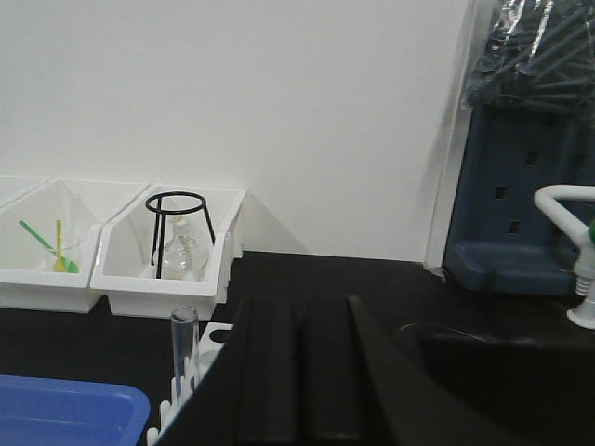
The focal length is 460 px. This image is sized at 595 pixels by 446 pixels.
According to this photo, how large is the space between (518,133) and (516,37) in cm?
15.0

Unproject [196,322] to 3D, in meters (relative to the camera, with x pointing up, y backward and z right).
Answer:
(-0.078, -0.315, -0.067)

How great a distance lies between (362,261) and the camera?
78.1 centimetres

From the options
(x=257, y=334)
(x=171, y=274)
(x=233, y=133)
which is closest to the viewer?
(x=257, y=334)

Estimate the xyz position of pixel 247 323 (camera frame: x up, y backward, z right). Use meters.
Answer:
(-0.025, -0.098, -0.010)

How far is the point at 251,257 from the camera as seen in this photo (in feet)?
2.528

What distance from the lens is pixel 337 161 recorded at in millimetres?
734

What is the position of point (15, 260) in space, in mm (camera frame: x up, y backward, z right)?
(-71, -641, -387)

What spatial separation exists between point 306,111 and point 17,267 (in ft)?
1.542

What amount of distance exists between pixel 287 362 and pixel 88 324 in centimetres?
57.0

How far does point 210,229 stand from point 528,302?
1.571 feet

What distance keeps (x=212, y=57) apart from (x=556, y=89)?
473 mm

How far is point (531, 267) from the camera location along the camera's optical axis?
686mm

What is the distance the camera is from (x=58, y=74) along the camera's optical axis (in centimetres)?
70.2

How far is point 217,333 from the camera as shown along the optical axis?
42.4 cm

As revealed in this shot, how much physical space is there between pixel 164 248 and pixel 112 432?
251mm

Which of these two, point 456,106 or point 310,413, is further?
point 456,106

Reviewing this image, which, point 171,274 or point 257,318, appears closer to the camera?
point 257,318

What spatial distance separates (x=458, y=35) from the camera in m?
0.660

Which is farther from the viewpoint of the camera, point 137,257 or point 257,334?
point 137,257

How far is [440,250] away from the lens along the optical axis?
76.5cm

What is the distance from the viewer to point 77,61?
69.4 cm

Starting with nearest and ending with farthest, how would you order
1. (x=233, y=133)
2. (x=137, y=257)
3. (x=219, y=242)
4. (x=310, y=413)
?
(x=310, y=413) < (x=219, y=242) < (x=137, y=257) < (x=233, y=133)
